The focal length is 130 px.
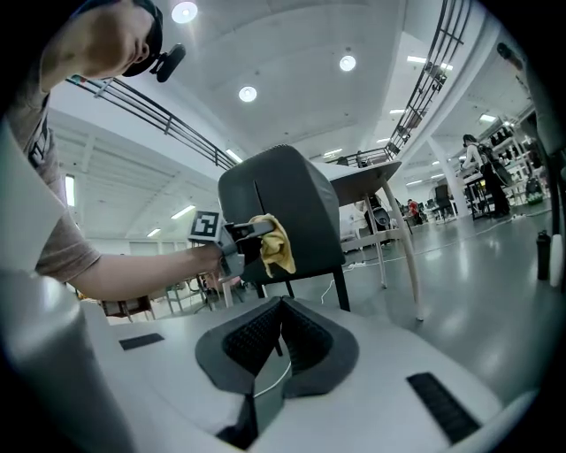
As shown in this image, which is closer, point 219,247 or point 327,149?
point 219,247

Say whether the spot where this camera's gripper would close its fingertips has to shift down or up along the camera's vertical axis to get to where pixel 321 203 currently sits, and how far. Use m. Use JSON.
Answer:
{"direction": "up", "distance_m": 0.129}

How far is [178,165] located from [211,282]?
2205 mm

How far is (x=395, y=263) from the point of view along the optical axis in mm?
1316

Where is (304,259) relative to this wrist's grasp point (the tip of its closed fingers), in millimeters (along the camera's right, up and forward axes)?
(76, -41, 308)

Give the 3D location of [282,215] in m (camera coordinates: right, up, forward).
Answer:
(-0.001, 0.044, 0.405)

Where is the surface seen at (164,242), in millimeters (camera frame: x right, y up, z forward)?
(-6130, -672, 5613)

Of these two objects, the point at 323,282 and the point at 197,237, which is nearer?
the point at 197,237

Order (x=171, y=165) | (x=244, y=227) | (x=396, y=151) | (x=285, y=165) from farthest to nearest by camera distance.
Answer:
(x=396, y=151)
(x=171, y=165)
(x=285, y=165)
(x=244, y=227)

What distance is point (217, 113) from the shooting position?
11.482 feet

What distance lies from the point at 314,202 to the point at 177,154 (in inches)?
112.97

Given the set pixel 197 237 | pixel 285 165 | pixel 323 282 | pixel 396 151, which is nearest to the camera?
pixel 197 237

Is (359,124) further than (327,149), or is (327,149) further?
(327,149)

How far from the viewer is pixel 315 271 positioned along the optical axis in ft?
1.389

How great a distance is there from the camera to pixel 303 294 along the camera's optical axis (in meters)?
1.310

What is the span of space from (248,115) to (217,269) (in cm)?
613.3

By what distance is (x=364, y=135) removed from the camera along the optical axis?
628.6 cm

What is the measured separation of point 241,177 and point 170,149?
2.627 meters

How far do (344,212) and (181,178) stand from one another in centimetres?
439.2

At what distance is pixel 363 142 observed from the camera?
6.827m

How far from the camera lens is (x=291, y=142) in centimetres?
653.7

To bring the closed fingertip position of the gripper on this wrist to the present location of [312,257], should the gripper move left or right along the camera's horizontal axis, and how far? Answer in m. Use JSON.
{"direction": "right", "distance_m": 0.099}

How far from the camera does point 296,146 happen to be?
691.4cm

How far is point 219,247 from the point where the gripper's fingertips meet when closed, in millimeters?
189

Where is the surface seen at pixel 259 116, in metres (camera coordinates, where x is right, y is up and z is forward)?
(-0.959, 4.654, 4.474)

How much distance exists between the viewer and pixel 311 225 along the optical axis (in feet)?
1.281

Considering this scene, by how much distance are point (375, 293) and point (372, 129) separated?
889.0 centimetres
